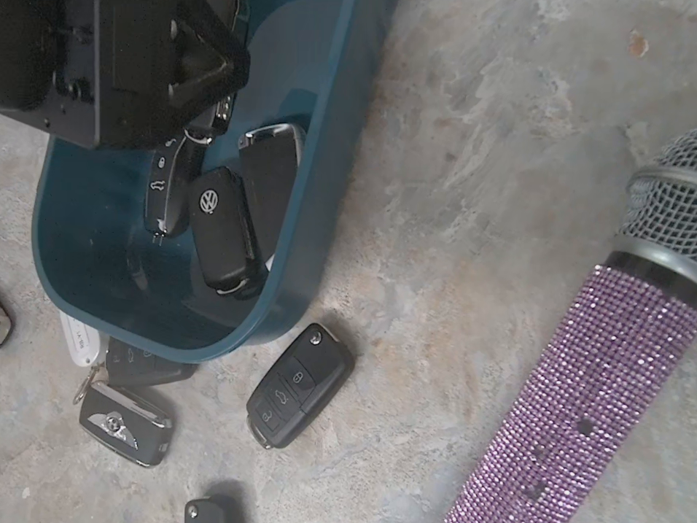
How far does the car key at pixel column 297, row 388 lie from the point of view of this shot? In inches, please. 10.2 inches
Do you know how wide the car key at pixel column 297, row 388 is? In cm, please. 3.4 centimeters
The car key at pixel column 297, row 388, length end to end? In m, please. 0.069 meters
